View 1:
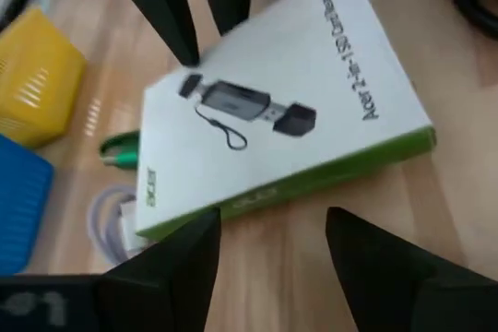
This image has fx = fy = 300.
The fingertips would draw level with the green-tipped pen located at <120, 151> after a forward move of 0.074m.
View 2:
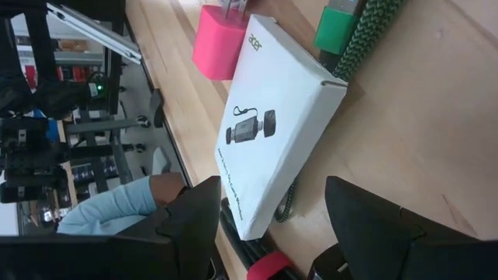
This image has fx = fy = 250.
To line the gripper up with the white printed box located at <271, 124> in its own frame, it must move 0.019m up.
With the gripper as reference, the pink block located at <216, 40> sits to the left.
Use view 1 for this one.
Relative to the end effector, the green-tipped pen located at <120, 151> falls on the left.
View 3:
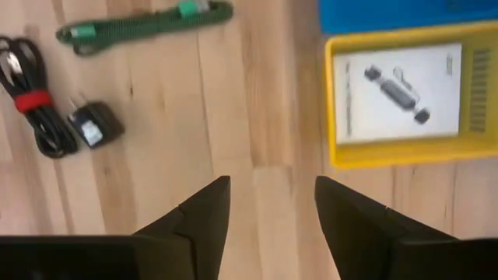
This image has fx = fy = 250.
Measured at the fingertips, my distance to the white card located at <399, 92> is 0.191m.
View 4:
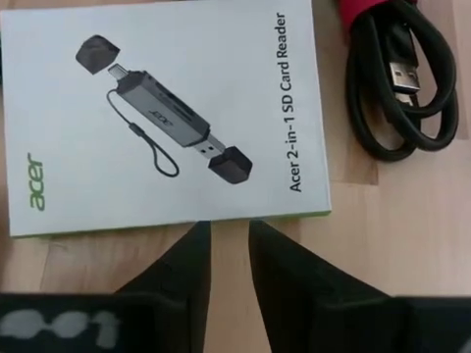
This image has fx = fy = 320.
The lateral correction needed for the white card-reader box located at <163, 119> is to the left.
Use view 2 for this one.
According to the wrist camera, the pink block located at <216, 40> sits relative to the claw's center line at 0.060m up.
